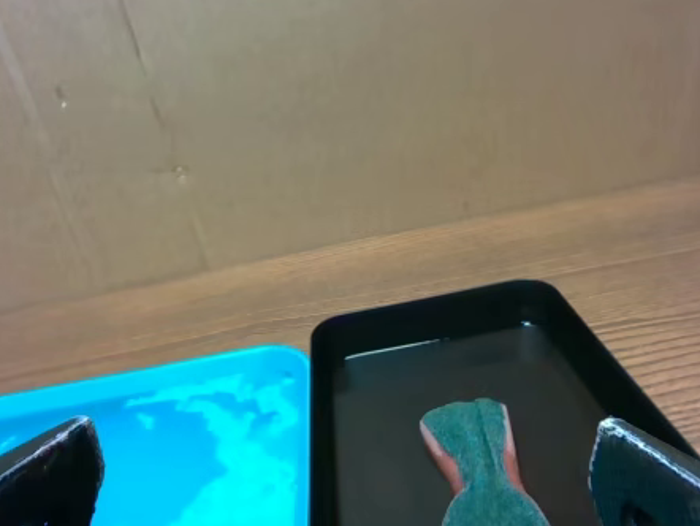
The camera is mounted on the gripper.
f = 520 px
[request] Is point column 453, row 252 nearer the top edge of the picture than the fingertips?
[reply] Yes.
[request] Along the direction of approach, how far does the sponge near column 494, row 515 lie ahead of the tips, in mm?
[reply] Approximately 98 mm.
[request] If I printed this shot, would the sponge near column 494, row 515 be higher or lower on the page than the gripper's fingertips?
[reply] In the shot, the sponge near column 494, row 515 appears lower than the gripper's fingertips.
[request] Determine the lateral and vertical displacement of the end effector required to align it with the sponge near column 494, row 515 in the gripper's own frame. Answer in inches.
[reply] Aligning the claw with the sponge near column 494, row 515 in the gripper's own frame takes 2.8 in right and 5.5 in down.
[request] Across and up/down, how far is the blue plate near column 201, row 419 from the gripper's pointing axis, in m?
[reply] Move the gripper 0.109 m left and 0.202 m down.
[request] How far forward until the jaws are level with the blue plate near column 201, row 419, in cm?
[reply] About 23.1 cm along the axis.
